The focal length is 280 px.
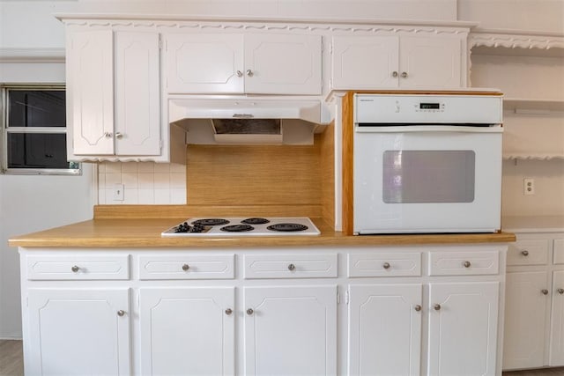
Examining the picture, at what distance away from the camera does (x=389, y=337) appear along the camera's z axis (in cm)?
132

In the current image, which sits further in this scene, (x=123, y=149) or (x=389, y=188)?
(x=123, y=149)

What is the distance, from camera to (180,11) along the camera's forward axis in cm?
181

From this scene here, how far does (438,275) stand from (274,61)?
4.74ft

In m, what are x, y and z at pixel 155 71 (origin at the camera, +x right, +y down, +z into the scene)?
(-0.74, -0.68, 1.61)

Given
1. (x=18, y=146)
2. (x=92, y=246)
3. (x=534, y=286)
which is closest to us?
(x=92, y=246)

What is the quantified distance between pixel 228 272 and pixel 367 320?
69 cm

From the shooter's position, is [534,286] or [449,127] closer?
[449,127]

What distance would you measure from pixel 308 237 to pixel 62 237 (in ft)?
3.68

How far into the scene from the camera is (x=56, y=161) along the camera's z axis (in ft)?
6.48

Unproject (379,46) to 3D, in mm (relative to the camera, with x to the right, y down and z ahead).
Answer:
(581, -846, 1650)

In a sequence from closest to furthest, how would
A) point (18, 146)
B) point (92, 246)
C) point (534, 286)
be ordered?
point (92, 246), point (534, 286), point (18, 146)

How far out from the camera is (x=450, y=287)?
133 centimetres

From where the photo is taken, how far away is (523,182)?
6.56 feet

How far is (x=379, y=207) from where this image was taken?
1.33 meters

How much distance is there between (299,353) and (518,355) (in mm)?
1349

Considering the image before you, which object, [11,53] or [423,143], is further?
[11,53]

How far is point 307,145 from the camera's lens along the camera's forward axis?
6.33 feet

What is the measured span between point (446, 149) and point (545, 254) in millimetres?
945

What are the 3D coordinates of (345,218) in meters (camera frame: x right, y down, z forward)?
(0.31, 0.15, 1.35)

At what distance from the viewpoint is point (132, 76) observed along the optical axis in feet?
5.25

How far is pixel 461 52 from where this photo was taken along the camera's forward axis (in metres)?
1.67

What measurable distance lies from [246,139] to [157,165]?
642 millimetres
